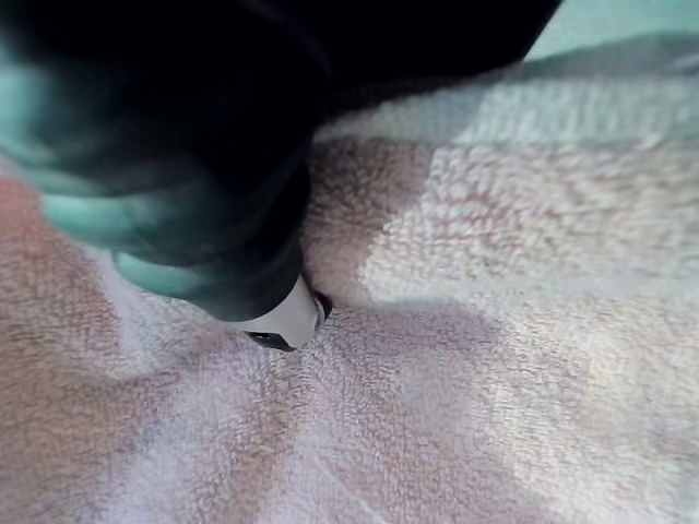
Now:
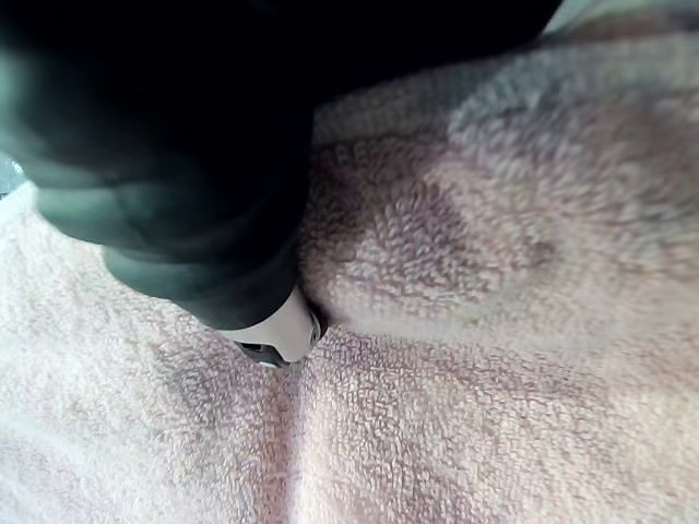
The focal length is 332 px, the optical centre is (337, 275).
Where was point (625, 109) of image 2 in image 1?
out of view
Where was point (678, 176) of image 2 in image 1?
out of view
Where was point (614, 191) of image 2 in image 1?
out of view
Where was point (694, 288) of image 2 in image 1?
out of view
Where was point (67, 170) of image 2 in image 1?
on the gripper
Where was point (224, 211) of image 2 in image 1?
on the gripper
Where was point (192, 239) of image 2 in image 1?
on the gripper
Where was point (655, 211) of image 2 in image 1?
out of view
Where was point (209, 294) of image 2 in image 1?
on the gripper
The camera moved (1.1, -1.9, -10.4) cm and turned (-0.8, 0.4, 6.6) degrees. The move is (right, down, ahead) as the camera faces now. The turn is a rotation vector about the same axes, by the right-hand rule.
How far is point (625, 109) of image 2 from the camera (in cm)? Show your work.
In image 1: out of view, so can't triangulate
Estimated depth ≈ 9.8 cm
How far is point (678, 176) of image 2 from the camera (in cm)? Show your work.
In image 1: out of view, so can't triangulate
Estimated depth ≈ 9.9 cm
